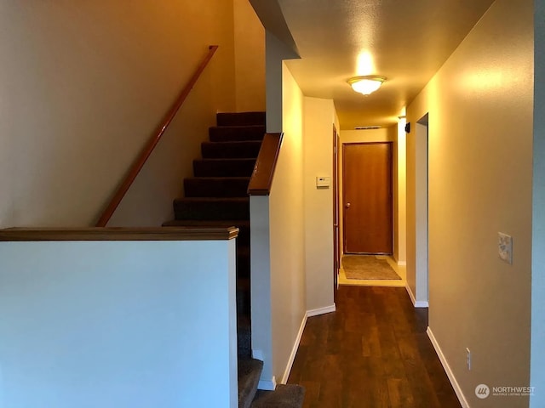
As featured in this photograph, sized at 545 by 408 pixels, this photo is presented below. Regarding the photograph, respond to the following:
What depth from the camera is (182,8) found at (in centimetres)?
370

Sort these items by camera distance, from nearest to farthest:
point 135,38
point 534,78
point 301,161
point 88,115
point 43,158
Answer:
1. point 534,78
2. point 43,158
3. point 88,115
4. point 135,38
5. point 301,161

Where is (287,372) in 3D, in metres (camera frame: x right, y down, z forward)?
(0.10, 1.18, 2.82)

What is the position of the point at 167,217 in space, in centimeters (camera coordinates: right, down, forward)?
(-85, 11, 326)

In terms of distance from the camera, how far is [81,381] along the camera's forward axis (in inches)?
60.0

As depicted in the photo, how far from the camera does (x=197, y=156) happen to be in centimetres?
391

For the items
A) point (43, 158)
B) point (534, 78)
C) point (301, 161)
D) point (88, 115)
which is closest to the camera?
point (534, 78)

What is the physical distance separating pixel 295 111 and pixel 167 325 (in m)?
2.18

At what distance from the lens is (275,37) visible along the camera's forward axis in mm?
2502

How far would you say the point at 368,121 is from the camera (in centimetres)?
570

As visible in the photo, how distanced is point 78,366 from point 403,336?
2.78 meters

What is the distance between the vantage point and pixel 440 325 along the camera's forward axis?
305cm

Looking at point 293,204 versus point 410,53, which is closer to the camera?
point 410,53

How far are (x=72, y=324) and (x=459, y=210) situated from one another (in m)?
2.13

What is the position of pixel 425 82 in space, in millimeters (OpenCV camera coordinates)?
(1266, -1012, 3359)

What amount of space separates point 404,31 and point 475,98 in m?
0.53

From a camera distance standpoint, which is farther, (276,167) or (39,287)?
(276,167)

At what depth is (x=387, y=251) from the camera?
6977mm

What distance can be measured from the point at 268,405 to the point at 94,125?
72.8 inches

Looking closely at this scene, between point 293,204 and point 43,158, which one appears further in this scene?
point 293,204

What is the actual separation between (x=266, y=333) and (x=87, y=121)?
1.55 metres

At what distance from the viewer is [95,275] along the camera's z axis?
1504 millimetres

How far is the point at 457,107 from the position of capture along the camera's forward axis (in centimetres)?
245
